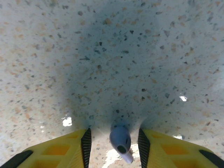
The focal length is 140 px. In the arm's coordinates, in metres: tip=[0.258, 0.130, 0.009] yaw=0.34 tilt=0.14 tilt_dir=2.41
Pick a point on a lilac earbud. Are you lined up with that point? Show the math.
Lilac earbud: at (120, 138)
Where the gripper would land: (114, 136)
Error right in the picture ≈ 0.004 m
Error up in the picture ≈ 0.005 m
Picture right, in the arm's axes = (cos(yaw), sin(yaw)) = (cos(0.34), sin(0.34)) = (0.943, 0.333)
Picture up, in the arm's axes = (-sin(yaw), cos(yaw)) = (-0.333, 0.943)
Move = error right × picture right + error up × picture up = 0.004 × (0.943, 0.333) + 0.005 × (-0.333, 0.943) = (0.002, 0.006) m
Target = tip + move = (0.258, 0.130) + (0.002, 0.006) = (0.260, 0.136) m
Length of the move = √(0.002² + 0.006²) = 0.006 m
Lined up (within 0.02 m)? 0.006 < 0.02, so yes
